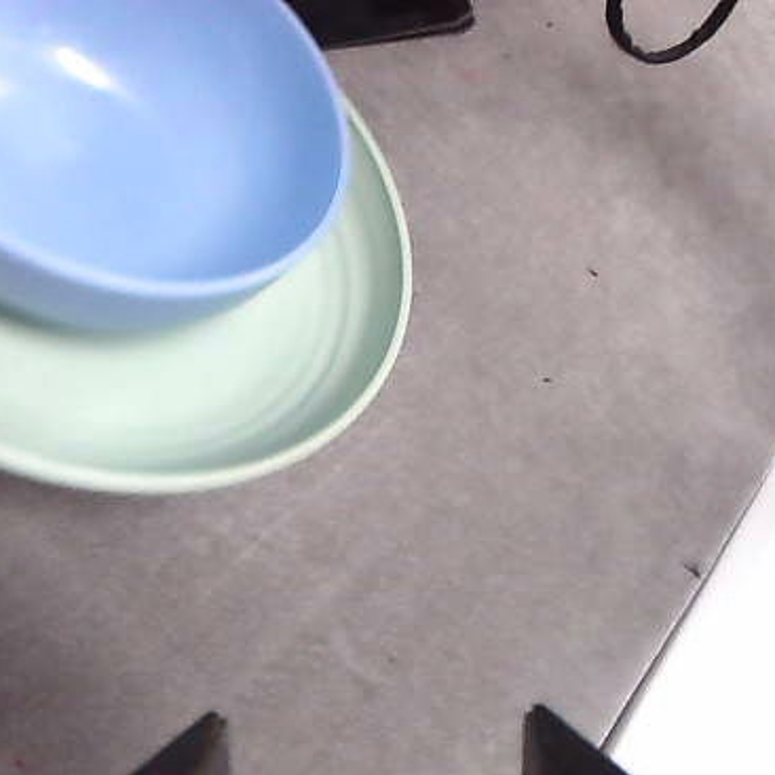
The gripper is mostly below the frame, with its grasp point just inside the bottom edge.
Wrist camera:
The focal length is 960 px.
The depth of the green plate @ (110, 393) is 34 cm.
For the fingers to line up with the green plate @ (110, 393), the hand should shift 10 cm left.
